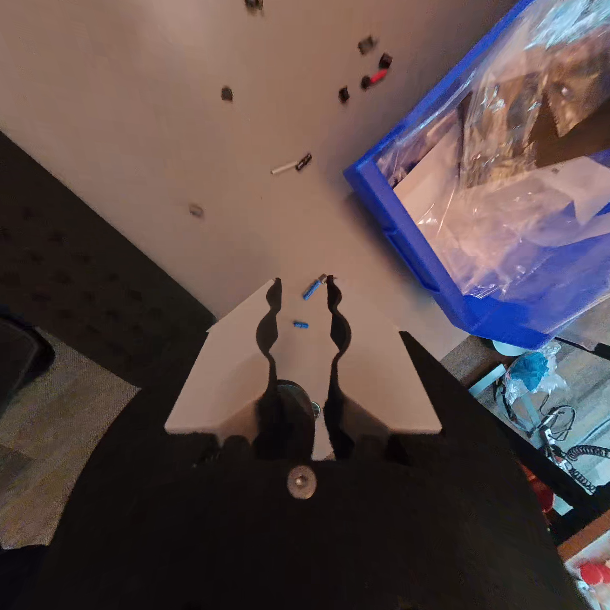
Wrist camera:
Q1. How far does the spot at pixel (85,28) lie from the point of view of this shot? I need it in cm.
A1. 17.1 cm

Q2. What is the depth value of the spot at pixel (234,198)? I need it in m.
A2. 0.222 m

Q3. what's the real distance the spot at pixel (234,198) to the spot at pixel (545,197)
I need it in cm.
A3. 27.8 cm

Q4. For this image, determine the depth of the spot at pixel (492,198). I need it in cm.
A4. 23.2 cm

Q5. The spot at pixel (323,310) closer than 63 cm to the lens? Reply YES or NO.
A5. YES

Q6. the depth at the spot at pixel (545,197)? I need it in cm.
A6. 23.1 cm

